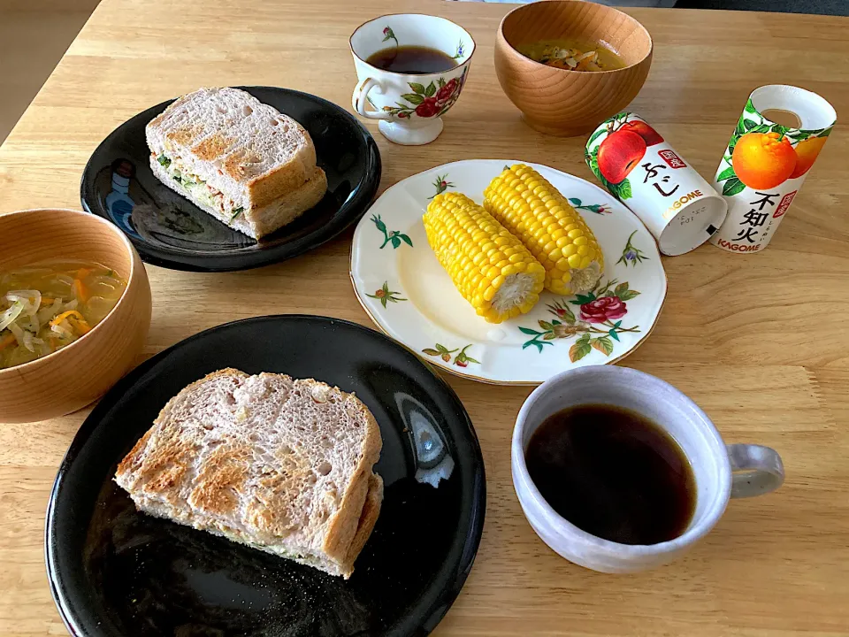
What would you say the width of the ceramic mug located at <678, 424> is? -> 96 mm
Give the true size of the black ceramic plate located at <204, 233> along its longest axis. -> 212 mm
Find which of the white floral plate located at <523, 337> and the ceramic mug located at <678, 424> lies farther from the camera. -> the white floral plate
